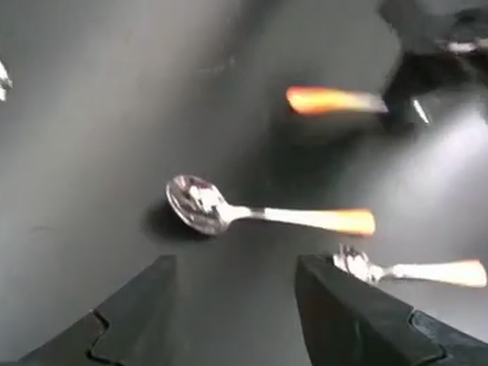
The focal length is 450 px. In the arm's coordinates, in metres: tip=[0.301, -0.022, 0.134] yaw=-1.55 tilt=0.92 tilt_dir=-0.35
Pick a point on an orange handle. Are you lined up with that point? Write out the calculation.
Orange handle: pixel (311, 99)
Where the gripper would land if lowered straight down: (98, 354)
Error right in the picture ≈ 0.153 m
Error up in the picture ≈ 0.209 m
Picture right, in the arm's axes = (cos(yaw), sin(yaw)) = (cos(-1.55), sin(-1.55)) = (0.021, -1.000)
Picture up, in the arm's axes = (-sin(yaw), cos(yaw)) = (1.000, 0.021)
Move = error right × picture right + error up × picture up = 0.153 × (0.021, -1.000) + 0.209 × (1.000, 0.021) = (0.212, -0.149) m
Target = tip + move = (0.301, -0.022) + (0.212, -0.149) = (0.513, -0.171) m
Distance to move = √(0.212² + (-0.149)²) = 0.259 m
Lined up (within 0.02 m)? 0.259 ≥ 0.02, so no
